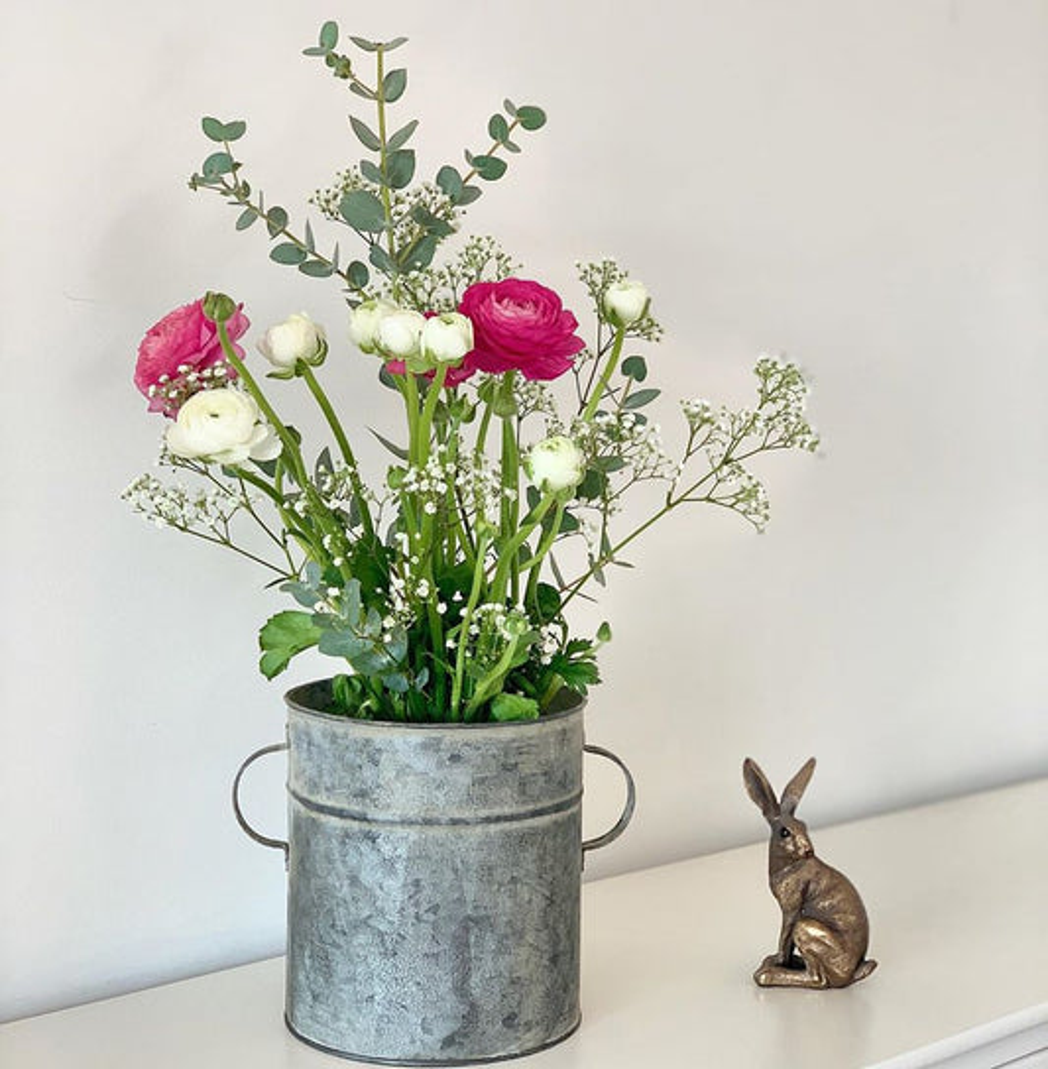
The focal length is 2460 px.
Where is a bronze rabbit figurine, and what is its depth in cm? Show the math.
Position in the image: (807, 899)
Endpoints: (748, 757), (832, 985)
Size in the image = √((832 - 748)² + (985 - 757)²) = 243 px
Actual size ≈ 13.2 cm
Depth = focal length × actual size / size in the image = 2460 × 13.2 / 243 = 133.6 cm
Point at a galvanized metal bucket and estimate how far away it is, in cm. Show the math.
Position in the image: (431, 881)
Endpoints: (423, 728), (447, 1062)
Size in the image = √((447 - 423)² + (1062 - 728)²) = 335 px
Actual size ≈ 16.5 cm
Depth = focal length × actual size / size in the image = 2460 × 16.5 / 335 = 121.2 cm
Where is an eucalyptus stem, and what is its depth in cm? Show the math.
Position in the image: (384, 156)
Endpoints: (378, 48), (394, 272)
Size in the image = √((394 - 378)² + (272 - 48)²) = 225 px
Actual size ≈ 10.8 cm
Depth = focal length × actual size / size in the image = 2460 × 10.8 / 225 = 118.1 cm
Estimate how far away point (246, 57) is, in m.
1.344
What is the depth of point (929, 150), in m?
1.726
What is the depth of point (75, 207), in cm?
129.1
